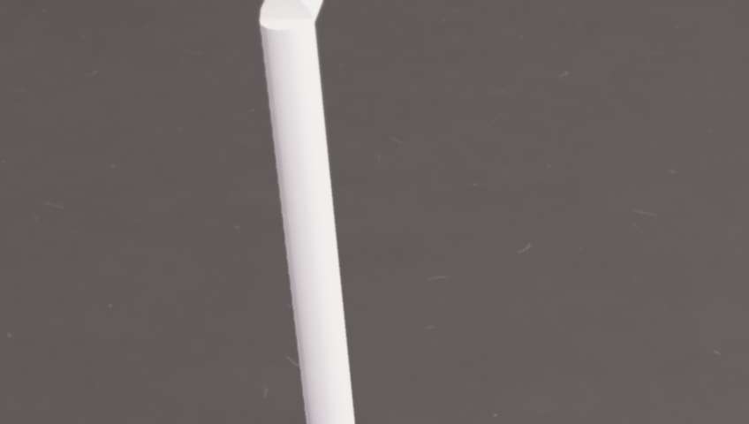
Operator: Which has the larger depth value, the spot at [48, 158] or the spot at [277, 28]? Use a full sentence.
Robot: Of the spot at [48, 158] and the spot at [277, 28], the one with the larger depth is the spot at [48, 158].
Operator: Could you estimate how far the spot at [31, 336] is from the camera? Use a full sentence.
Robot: The z-distance from the camera to the spot at [31, 336] is 106.7 centimetres.
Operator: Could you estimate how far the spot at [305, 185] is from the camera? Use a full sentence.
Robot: The depth of the spot at [305, 185] is 44.4 centimetres.
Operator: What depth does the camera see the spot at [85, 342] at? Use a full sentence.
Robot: Seen from the camera, the spot at [85, 342] lies at a depth of 105.5 centimetres.
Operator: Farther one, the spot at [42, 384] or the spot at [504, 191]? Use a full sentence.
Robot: Measured from the camera, the farther of the spot at [42, 384] and the spot at [504, 191] is the spot at [504, 191].
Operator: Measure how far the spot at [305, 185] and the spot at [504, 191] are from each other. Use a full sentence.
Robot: The distance from the spot at [305, 185] to the spot at [504, 191] is 82.6 centimetres.
